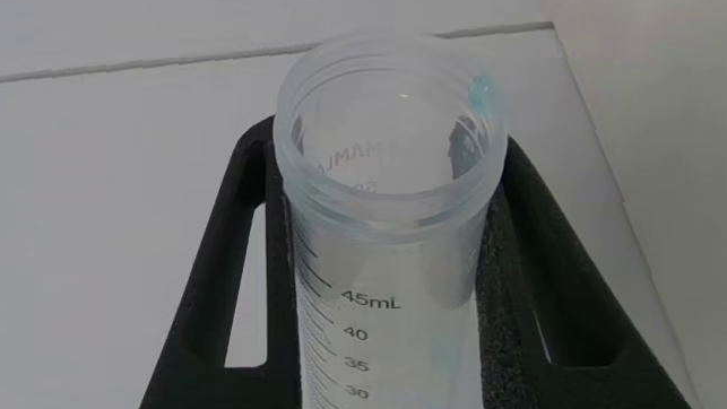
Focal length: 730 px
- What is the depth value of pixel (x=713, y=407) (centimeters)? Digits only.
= 38.6
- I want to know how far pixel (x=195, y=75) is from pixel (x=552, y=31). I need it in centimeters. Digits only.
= 22.0
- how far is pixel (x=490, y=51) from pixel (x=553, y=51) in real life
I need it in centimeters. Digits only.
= 3.9
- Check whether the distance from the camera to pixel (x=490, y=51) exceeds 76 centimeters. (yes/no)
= no
